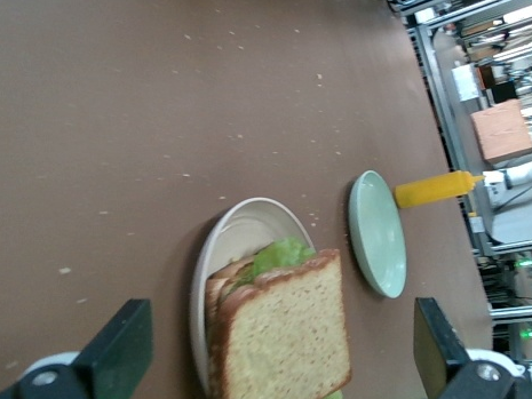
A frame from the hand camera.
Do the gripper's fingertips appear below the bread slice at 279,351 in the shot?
No.
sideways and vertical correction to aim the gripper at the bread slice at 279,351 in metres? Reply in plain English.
Slide 0.015 m left and 0.109 m down.
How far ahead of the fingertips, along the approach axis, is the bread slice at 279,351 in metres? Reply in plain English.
0.153 m.
